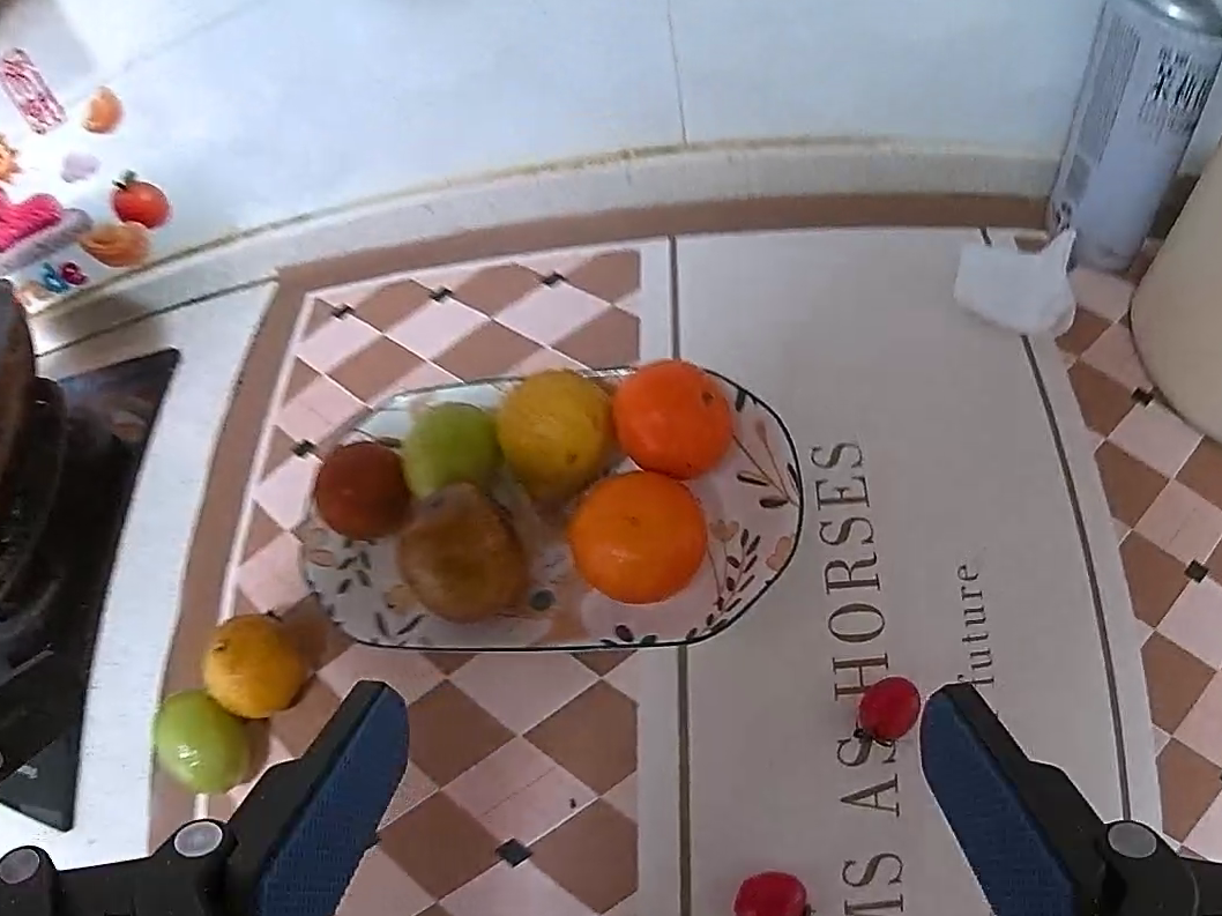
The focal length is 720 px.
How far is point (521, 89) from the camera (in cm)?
40.5
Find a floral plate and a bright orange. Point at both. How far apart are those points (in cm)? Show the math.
Floral plate: pixel (753, 490), depth ~ 36.7 cm
Bright orange: pixel (638, 527), depth ~ 31.7 cm
Gap in the image plane ~ 6.0 cm
Depth gap = 36.7 - 31.7 = 5.0 cm
Straight-line distance = sqrt(gap in the image plane**2 + depth gap**2) = sqrt(6.0**2 + 5.0**2) = 7.8 cm
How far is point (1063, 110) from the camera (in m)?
0.396
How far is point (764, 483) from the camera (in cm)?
36.5
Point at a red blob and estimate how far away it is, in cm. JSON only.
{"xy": [772, 902], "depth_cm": 26.9}
